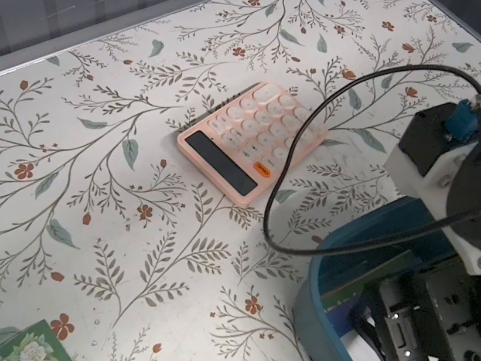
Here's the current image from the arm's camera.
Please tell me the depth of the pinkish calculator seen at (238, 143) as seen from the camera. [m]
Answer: 0.359 metres.
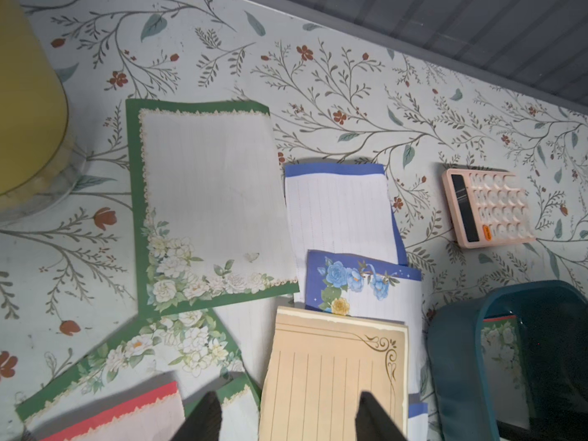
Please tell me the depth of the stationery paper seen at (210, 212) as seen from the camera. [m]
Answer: 0.235 metres.
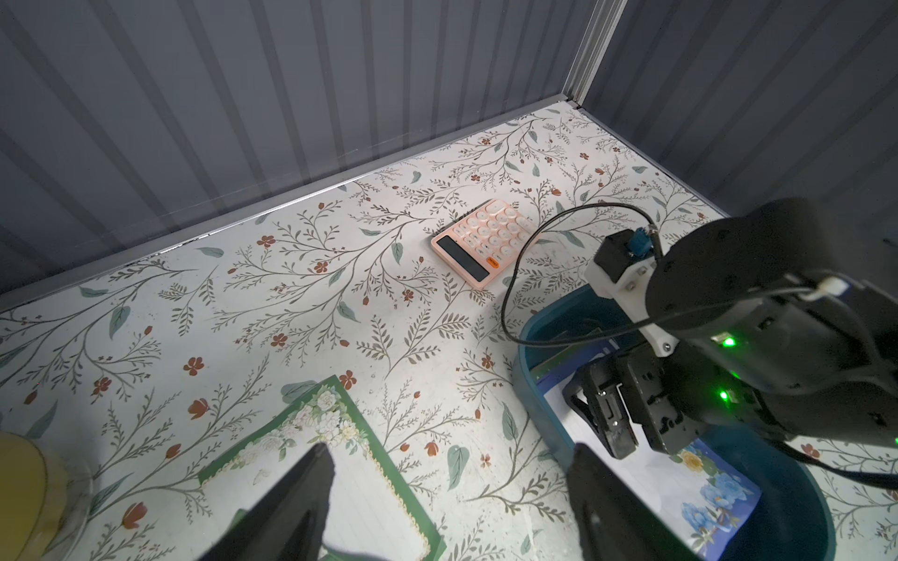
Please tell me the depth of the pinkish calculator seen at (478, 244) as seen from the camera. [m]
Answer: 0.395 metres.
